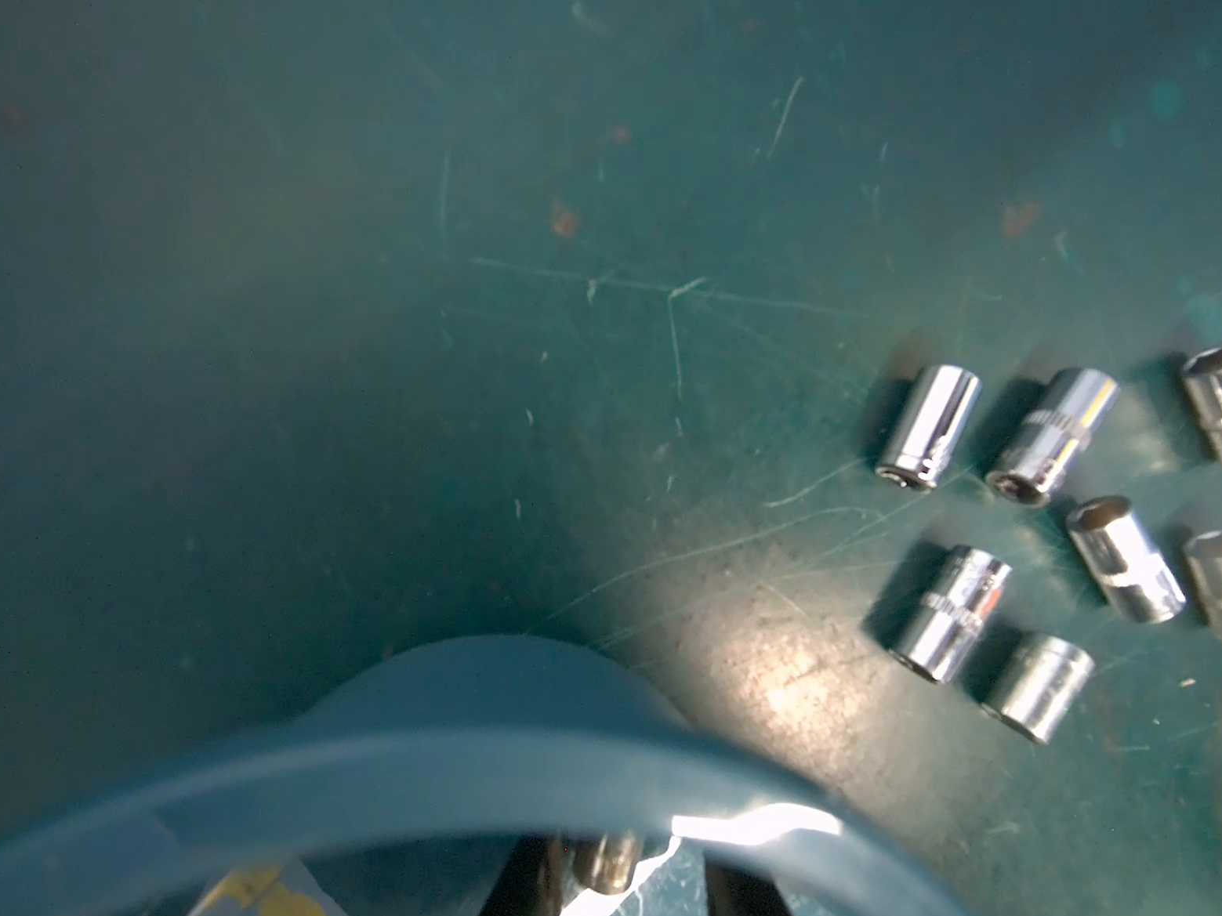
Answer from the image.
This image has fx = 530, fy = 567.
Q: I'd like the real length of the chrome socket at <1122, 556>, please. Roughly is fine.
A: I'd say 29 millimeters.
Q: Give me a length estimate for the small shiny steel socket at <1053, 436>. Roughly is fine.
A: Roughly 31 millimeters at its longest.
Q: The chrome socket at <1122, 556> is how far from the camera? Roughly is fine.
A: 111 millimeters, roughly.
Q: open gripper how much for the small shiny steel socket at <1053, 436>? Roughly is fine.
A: About 13 millimeters.
